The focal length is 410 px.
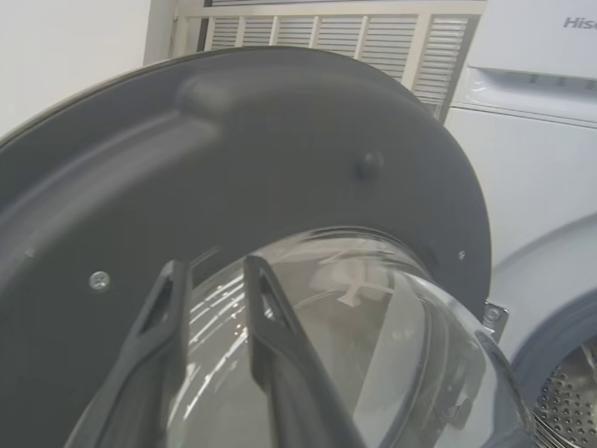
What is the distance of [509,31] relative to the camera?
0.37 m

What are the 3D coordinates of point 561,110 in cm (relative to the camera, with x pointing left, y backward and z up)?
(-20.9, -36.0, 9.2)

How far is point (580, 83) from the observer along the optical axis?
351 mm

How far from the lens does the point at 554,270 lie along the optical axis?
393 mm

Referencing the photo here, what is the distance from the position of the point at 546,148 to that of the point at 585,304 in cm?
13.4

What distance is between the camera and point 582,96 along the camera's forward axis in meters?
0.35

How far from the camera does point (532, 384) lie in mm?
420

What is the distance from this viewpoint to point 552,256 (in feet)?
1.29

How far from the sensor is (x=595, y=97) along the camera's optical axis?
0.35m

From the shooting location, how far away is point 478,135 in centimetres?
39.1

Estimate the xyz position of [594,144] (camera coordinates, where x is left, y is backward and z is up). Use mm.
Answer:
(-228, -353, 62)

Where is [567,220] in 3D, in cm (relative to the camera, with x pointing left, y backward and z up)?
(-21.7, -37.4, 0.3)

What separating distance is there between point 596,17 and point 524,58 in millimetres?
54

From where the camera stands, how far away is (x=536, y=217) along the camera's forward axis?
385mm
